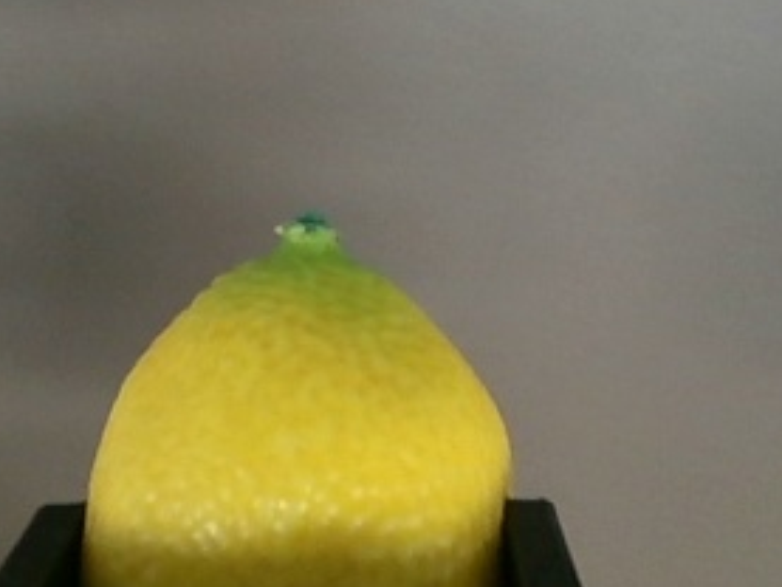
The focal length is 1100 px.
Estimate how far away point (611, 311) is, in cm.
34.4
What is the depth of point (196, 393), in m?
0.15
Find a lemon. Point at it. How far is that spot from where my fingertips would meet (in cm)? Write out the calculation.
Where the fingertips would meet: pixel (296, 543), depth ≈ 16.4 cm
Lemon: pixel (300, 472), depth ≈ 14.3 cm
Forward = object depth - fingertip depth = 14.3 - 16.4 = -2.1 cm
Right of the fingertips ≈ 0.2 cm
Down from the fingertips ≈ -1.7 cm
Total distance = sqrt(forward^2 + right^2 + down^2) = sqrt((-2.1)^2 + 0.2^2 + (-1.7)^2) = 2.7 cm
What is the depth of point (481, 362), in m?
0.35
